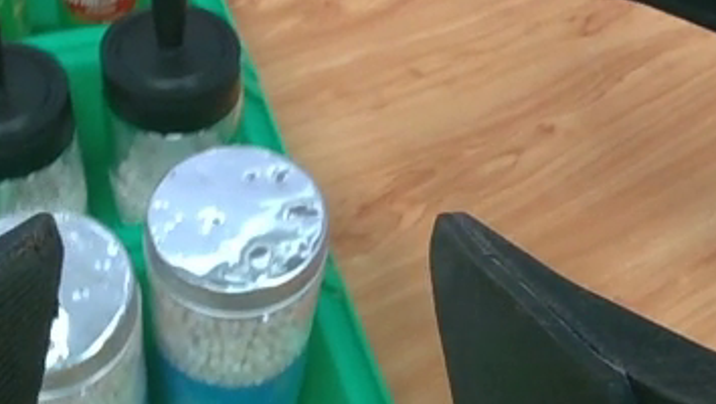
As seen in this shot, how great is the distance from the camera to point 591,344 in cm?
9.5

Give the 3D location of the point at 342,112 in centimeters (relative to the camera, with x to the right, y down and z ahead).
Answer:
(-1.0, -5.3, 51.3)

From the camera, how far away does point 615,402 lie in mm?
86

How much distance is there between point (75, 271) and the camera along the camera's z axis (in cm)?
24.9

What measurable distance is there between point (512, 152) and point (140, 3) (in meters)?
0.228

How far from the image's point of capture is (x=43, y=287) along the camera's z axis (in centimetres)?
13.4

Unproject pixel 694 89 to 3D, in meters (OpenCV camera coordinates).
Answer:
(0.206, -0.071, 0.566)

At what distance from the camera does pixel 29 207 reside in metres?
0.358

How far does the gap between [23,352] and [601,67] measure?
0.500 m

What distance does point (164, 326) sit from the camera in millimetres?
281

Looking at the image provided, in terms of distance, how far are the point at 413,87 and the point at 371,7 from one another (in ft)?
0.247

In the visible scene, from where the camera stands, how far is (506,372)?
117 mm

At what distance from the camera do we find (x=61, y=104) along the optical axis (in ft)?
1.126

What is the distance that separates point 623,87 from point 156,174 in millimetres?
311

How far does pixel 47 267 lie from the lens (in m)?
0.135

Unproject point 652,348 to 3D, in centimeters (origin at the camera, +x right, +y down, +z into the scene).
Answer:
(3.0, 1.5, 9.6)

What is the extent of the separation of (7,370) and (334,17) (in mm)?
474
